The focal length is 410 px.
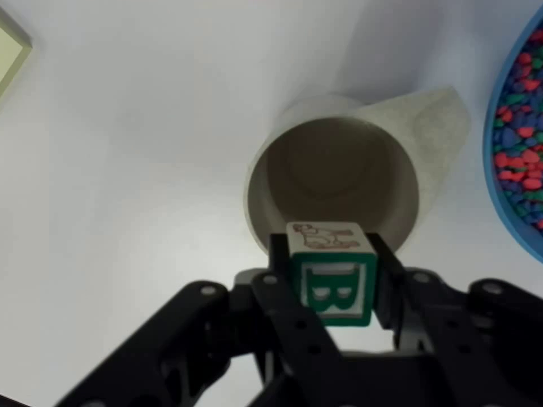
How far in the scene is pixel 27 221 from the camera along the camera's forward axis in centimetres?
31.9

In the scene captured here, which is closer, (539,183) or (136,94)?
(539,183)

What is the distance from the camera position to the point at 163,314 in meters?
0.108

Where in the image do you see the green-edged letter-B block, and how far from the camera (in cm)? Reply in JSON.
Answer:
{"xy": [335, 290], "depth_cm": 15.1}

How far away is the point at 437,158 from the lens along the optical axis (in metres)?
0.178

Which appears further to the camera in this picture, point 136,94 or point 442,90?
point 136,94

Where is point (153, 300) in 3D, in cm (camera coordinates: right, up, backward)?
(-9.6, -7.9, -33.2)

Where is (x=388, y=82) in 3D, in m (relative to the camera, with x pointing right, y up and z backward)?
(0.071, 0.074, -0.259)

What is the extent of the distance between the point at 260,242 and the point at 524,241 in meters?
0.134

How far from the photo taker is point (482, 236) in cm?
28.5

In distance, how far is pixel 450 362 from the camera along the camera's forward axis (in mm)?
86

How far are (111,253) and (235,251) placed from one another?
0.100 meters

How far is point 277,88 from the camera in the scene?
10.49 inches

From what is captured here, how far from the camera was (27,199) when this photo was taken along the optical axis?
1.025ft

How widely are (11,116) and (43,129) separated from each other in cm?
2.5

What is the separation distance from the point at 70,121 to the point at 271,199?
16.5 cm

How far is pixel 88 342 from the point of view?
355mm

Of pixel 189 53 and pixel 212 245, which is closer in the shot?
pixel 189 53
